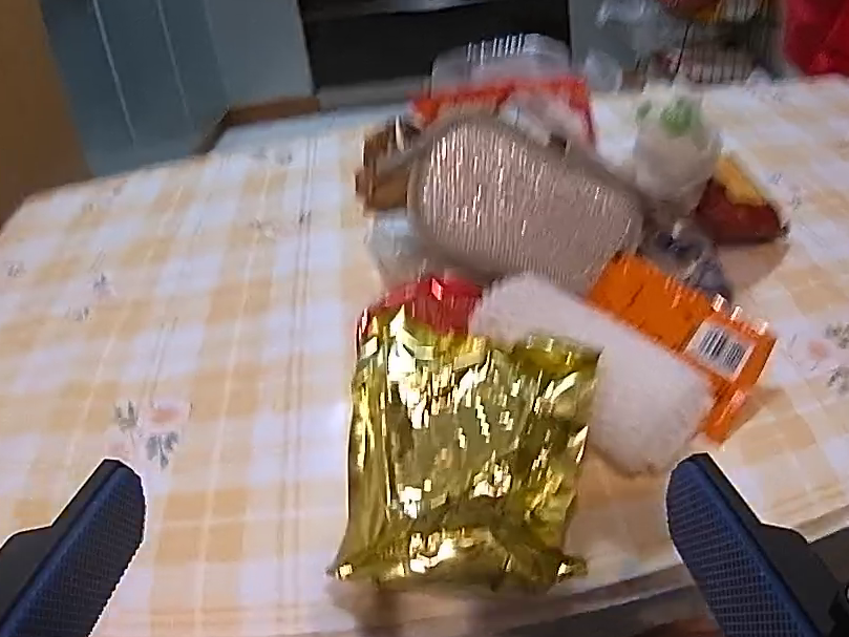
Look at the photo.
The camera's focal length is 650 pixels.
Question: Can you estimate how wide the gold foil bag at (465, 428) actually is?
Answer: Around 10.5 cm.

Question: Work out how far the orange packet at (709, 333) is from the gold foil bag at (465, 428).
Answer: Around 17.3 cm.

